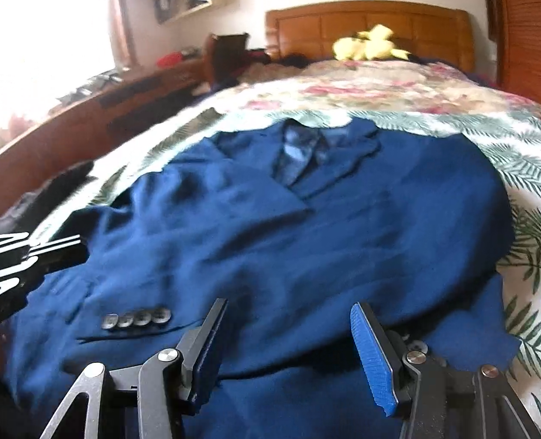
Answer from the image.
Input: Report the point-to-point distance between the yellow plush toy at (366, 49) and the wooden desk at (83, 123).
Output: 157.4 centimeters
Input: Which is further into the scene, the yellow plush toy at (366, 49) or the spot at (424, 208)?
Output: the yellow plush toy at (366, 49)
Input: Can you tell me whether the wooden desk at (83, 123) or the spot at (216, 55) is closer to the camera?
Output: the wooden desk at (83, 123)
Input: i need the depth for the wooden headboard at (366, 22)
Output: 128.0 centimeters
